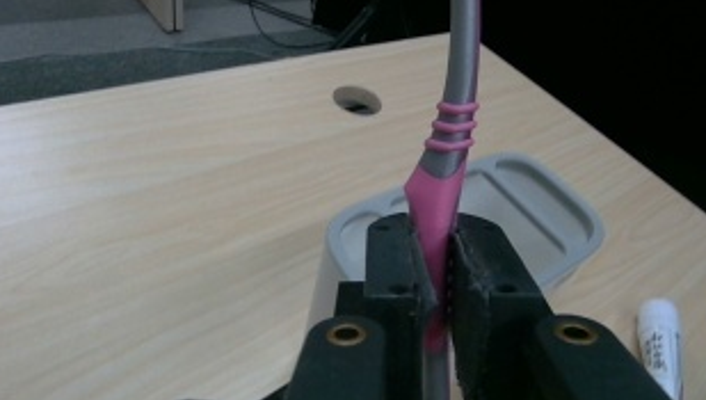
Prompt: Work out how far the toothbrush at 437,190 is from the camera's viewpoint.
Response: The camera is 0.094 m from the toothbrush at 437,190.

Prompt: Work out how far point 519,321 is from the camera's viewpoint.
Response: The camera is 0.073 m from point 519,321.

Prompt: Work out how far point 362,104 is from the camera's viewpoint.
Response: The camera is 0.521 m from point 362,104.

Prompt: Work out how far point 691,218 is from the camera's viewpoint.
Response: The camera is 0.488 m from point 691,218.

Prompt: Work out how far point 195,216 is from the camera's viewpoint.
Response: The camera is 0.352 m from point 195,216.

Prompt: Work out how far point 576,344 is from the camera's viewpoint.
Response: The camera is 0.064 m from point 576,344.

